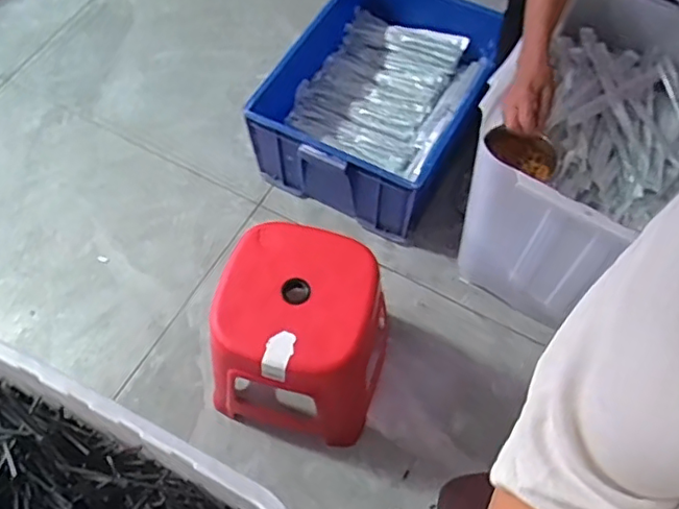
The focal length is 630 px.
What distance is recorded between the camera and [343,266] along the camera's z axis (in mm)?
1011

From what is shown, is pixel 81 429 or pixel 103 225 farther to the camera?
pixel 103 225

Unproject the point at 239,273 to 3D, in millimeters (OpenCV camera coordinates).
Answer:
(-159, 31, 985)

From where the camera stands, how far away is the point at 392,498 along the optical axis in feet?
3.759

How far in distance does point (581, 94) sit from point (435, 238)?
45.8 centimetres

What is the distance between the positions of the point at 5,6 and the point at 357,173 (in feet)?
3.876

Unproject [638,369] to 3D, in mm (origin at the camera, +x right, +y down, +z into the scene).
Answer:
(114, 44, 241)

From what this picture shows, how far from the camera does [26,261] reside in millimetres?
1347

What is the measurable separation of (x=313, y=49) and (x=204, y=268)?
22.76 inches

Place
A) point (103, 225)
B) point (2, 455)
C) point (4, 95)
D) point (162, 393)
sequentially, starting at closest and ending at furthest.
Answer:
point (2, 455)
point (162, 393)
point (103, 225)
point (4, 95)

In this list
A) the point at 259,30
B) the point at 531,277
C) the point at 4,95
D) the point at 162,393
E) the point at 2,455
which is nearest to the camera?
the point at 2,455

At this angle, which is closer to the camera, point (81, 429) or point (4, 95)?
point (81, 429)

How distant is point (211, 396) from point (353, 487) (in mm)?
327

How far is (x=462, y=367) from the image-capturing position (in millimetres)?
1256

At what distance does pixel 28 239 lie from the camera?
1370 mm

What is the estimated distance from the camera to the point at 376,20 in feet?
5.098

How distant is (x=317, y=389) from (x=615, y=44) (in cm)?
84.7

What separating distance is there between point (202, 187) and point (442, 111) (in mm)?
580

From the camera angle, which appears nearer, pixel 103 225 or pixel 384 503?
pixel 384 503

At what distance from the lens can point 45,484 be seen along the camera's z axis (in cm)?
85.3

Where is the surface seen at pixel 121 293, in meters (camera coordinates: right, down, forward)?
(-0.457, 0.082, 1.292)

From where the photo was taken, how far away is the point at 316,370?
93.4cm

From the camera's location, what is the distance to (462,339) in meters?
1.286
